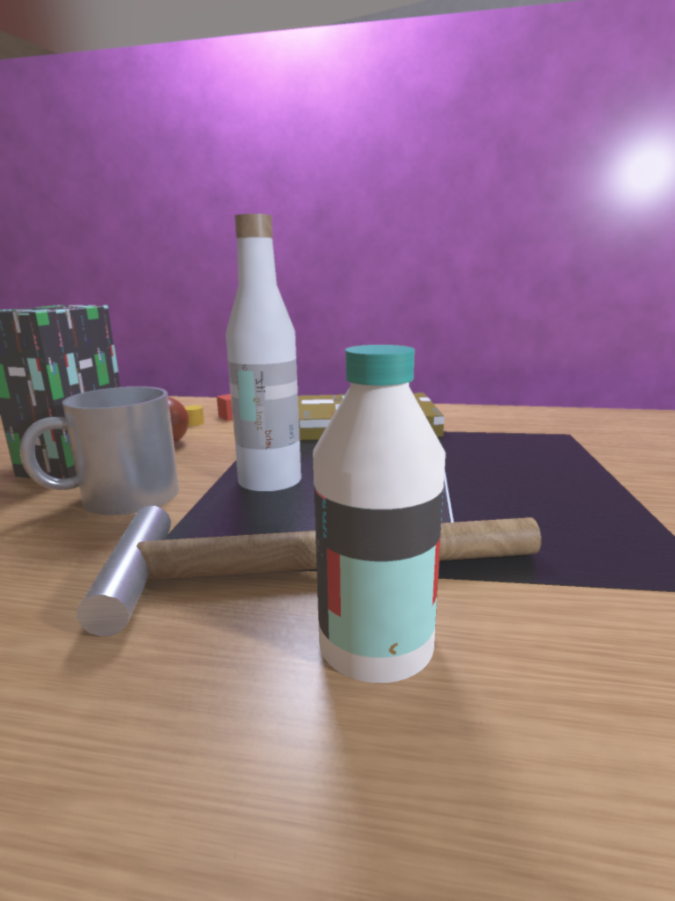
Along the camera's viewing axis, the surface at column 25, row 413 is 47.5 centimetres out.
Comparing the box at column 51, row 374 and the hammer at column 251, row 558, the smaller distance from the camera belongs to the hammer.
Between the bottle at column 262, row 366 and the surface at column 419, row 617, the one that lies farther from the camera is the bottle at column 262, row 366.
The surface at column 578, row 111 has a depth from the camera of 76.4 centimetres.
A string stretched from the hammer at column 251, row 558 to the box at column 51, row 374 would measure 28.4 centimetres.
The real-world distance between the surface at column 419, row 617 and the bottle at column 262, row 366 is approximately 25.8 centimetres.
